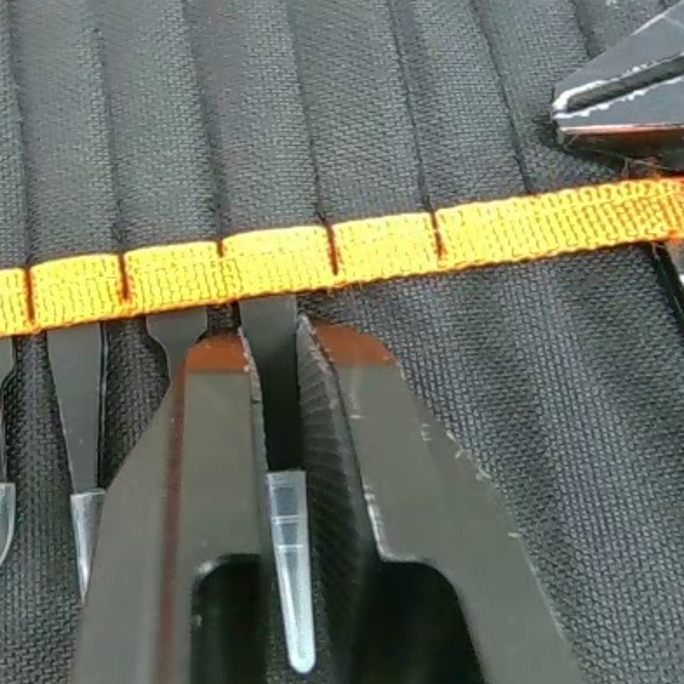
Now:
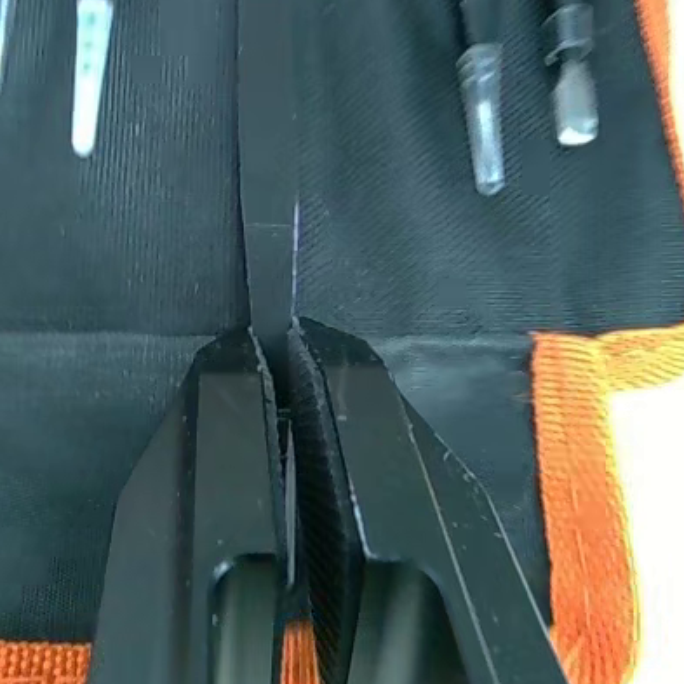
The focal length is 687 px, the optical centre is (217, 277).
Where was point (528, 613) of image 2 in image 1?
on the gripper
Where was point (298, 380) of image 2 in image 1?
on the gripper
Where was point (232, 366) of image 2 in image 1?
on the gripper
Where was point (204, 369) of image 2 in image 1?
on the gripper
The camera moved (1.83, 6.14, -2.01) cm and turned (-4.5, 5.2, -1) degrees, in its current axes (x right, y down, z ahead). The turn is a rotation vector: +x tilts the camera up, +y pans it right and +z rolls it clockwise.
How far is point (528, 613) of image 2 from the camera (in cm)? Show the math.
In image 1: it moves with the camera, so can't triangulate
Estimated depth ~ 5.3 cm
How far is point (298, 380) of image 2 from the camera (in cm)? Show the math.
In image 1: it moves with the camera, so can't triangulate
Estimated depth ~ 8.7 cm
